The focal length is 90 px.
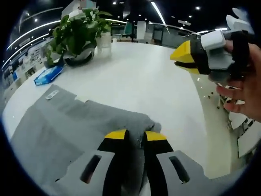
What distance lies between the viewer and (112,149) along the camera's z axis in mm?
68

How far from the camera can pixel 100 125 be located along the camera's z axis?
12.3cm

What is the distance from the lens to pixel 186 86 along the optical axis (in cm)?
24.4

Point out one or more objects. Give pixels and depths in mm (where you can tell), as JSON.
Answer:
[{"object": "potted plant", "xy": [77, 37], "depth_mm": 235}, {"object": "small white label", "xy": [51, 94]}, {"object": "blue tissue pack", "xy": [48, 75]}, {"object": "white table", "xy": [134, 85], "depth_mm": 227}, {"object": "grey towel", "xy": [61, 131]}, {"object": "clear glass", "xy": [104, 43]}]

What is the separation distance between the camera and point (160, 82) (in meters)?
0.25

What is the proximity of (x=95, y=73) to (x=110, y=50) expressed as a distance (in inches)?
9.18

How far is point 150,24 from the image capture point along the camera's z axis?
4522 millimetres

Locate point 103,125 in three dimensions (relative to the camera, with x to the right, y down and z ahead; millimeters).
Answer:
(-49, 49, 124)

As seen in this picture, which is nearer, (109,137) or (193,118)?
(109,137)

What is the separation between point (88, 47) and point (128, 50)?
1.185 feet

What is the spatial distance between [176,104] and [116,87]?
0.15 m

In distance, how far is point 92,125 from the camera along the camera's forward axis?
122 millimetres

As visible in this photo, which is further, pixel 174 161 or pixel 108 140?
pixel 108 140

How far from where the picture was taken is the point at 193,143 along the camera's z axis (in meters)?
0.10

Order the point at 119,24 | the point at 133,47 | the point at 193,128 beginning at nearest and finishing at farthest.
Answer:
the point at 193,128 → the point at 133,47 → the point at 119,24

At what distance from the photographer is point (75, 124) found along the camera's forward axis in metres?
0.12

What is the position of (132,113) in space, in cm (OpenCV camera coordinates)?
(-0.3, 3.3, 14.9)

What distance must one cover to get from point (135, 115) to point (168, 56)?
59.7cm
